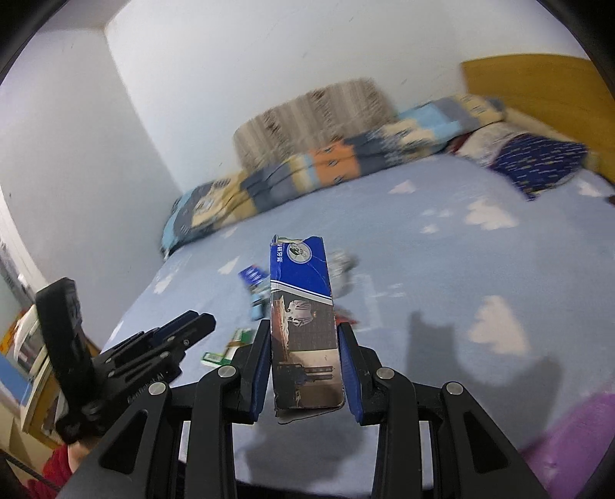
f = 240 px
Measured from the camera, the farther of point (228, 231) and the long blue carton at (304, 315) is point (228, 231).
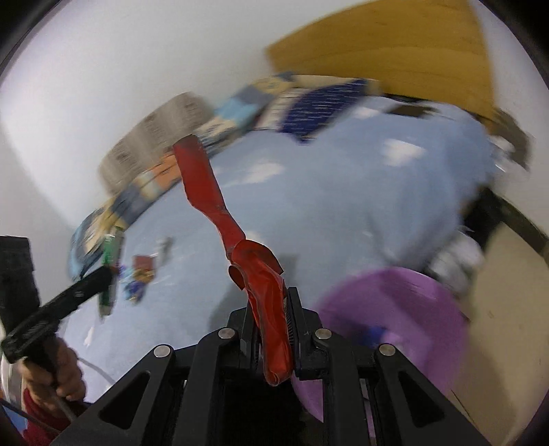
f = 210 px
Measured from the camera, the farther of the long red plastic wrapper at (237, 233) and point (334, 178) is point (334, 178).
